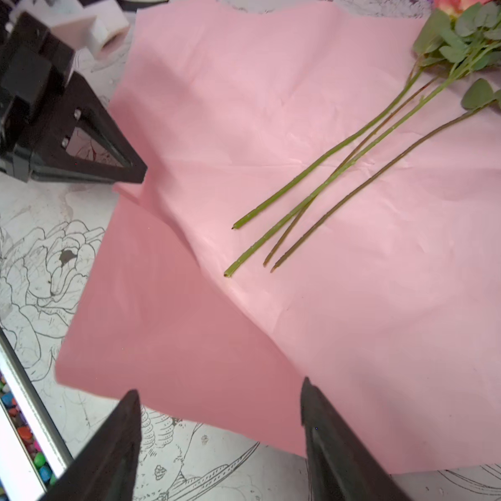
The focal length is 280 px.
How far away is the pink rose stem at pixel (466, 115) from the hand's fingertips?
1. 18in
2. 10in
3. 6in
-> 1. 18in
How far laterally do the gripper fingers have to travel to be aligned with the pink wrapping paper at pixel (446, 307)?
1. right: 8in
2. left: 8in
-> 1. right: 8in
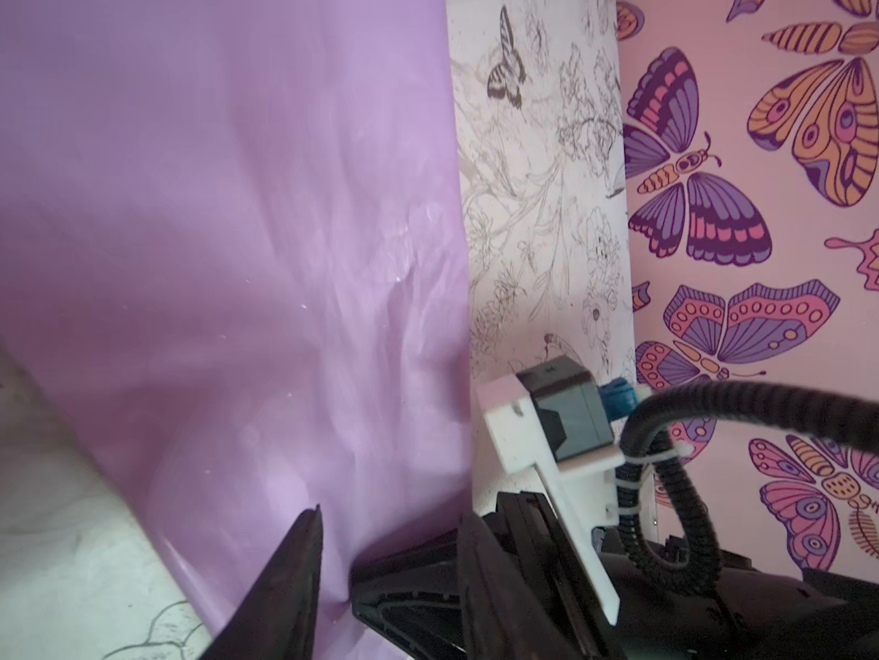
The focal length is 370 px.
How far away is the lilac paper at pixel (99, 232) from the hand's fingertips?
1. 2in
2. 1in
3. 3in
4. 5in
-> 4. 5in
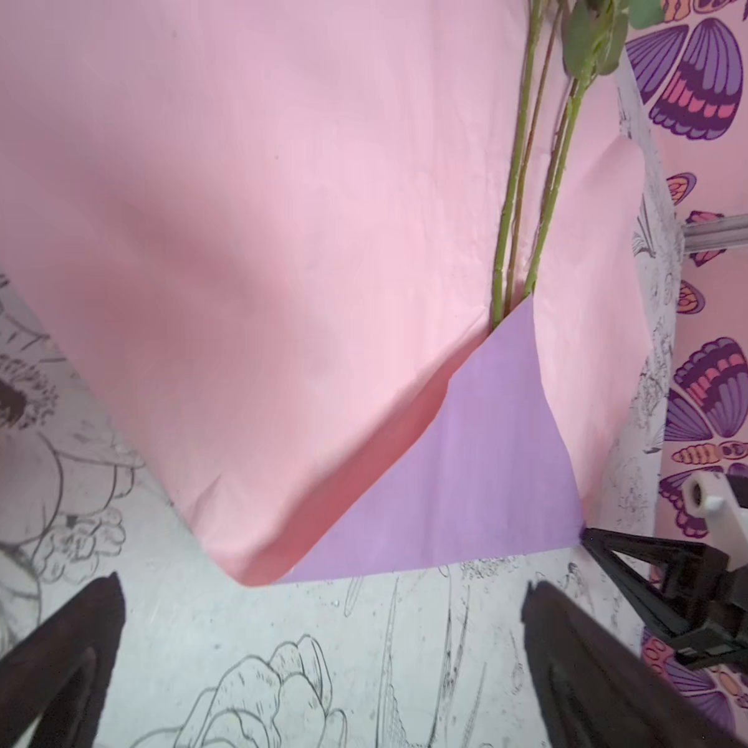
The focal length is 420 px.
How far away is the pink wrapping paper at pixel (225, 180) from the hand's fingertips?
1. 5in
2. 3in
3. 9in
4. 15in
-> 1. 5in
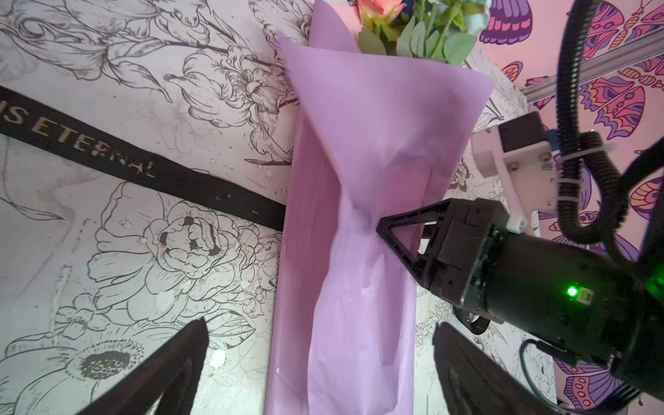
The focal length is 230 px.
How far away is the long black ribbon at pixel (45, 128) from the hand's fingertips?
1. 8in
2. 5in
-> 1. 8in
